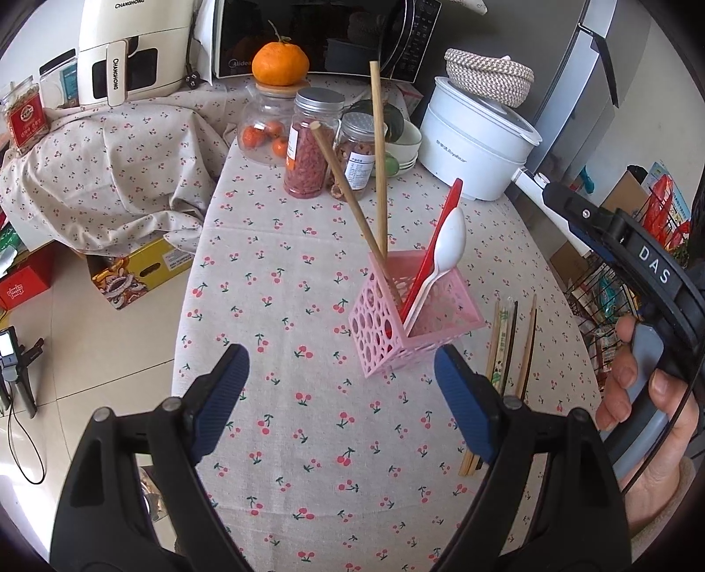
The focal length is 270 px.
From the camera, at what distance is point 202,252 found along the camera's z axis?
0.917ft

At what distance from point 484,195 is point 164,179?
0.62m

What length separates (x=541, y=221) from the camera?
1089 millimetres

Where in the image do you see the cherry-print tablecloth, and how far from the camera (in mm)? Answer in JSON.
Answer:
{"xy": [309, 273], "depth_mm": 296}

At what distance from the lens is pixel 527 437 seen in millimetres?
54

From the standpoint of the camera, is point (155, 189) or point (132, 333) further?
point (132, 333)

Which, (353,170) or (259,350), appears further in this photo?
(353,170)

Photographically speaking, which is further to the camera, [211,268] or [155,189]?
[155,189]

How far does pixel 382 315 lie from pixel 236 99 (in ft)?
1.51

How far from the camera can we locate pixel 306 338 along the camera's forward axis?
255 mm

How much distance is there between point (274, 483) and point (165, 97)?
1.966ft

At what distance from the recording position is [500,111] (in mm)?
362

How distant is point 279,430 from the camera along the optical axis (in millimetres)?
200

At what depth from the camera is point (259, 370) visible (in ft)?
0.74

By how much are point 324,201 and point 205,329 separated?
0.23 meters

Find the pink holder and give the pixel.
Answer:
(414, 319)

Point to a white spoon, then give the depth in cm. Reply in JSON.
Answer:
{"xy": [445, 260], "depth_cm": 19.2}

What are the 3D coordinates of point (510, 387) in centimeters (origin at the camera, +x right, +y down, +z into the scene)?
(20.6, 13.5, 26.2)

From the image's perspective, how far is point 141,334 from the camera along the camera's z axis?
1.600 ft

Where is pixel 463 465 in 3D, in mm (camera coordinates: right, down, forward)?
(122, 187, 199)
